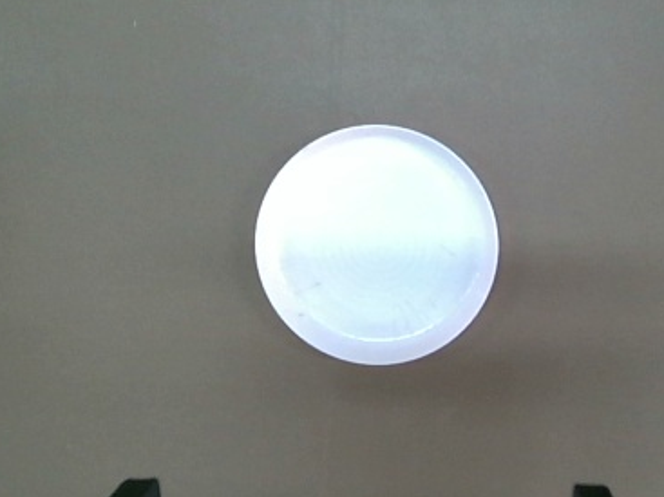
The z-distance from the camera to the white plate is 53.9 centimeters.
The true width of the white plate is 18.2 centimeters.
